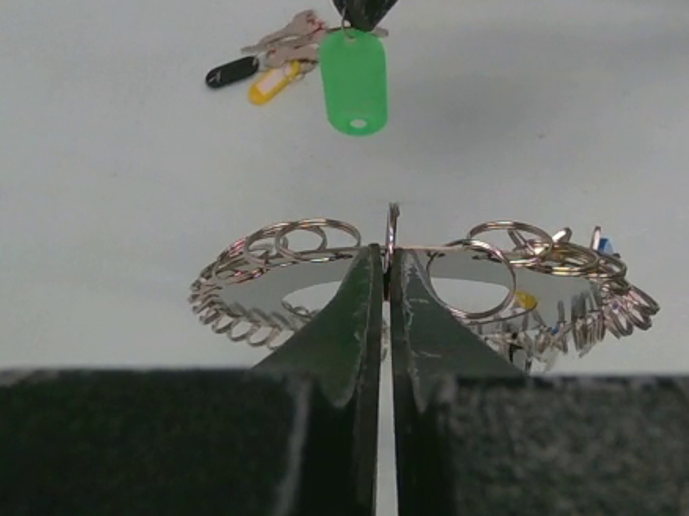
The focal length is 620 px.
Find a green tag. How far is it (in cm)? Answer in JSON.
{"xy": [351, 55], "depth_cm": 20.4}
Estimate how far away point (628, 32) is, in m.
0.440
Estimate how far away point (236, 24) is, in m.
0.529
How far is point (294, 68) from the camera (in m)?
0.491
